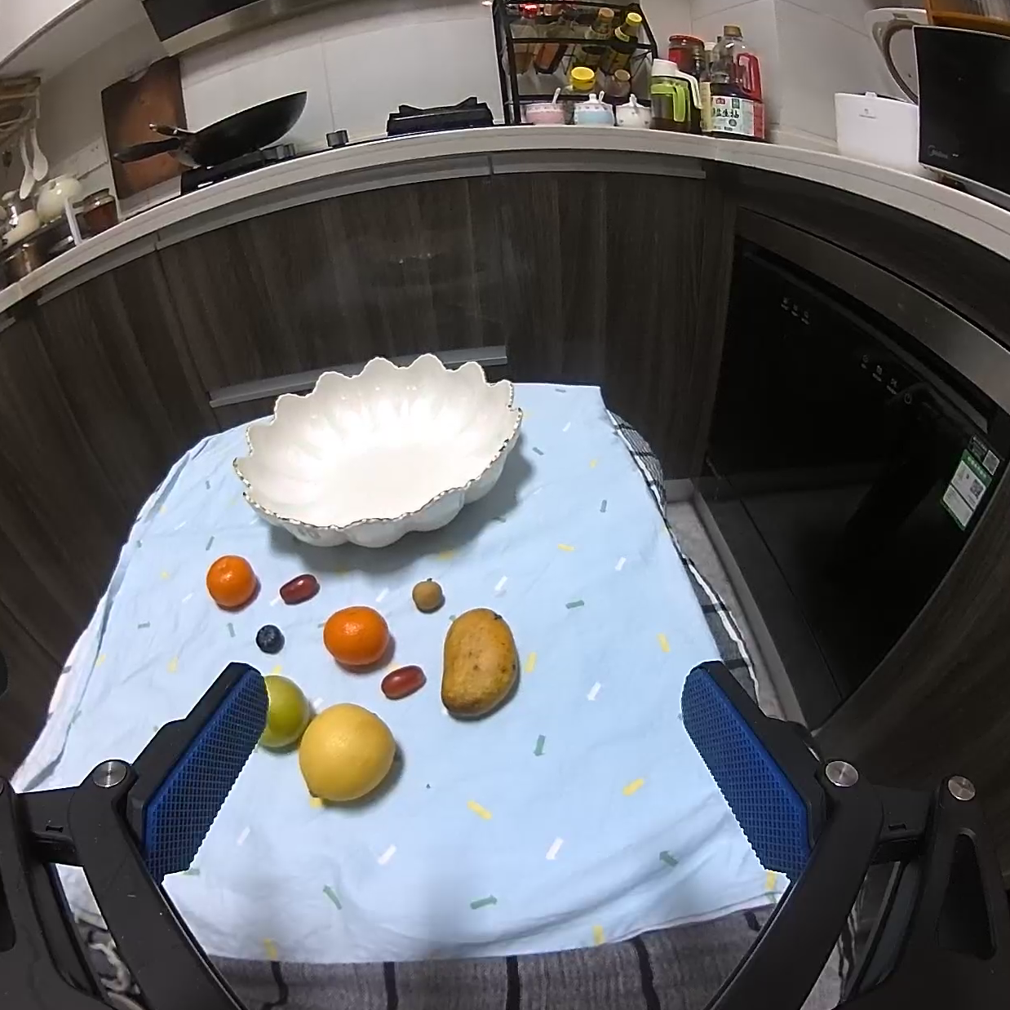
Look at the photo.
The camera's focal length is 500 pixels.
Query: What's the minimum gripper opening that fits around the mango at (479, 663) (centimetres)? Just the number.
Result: 4.9
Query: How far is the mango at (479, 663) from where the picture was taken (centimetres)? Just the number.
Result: 31.0
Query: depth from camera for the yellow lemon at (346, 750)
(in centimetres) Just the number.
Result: 25.5
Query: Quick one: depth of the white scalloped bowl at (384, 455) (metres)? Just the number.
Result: 0.540
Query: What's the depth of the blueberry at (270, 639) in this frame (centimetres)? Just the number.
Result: 36.0
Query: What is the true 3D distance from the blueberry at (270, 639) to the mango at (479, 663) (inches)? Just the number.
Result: 6.6
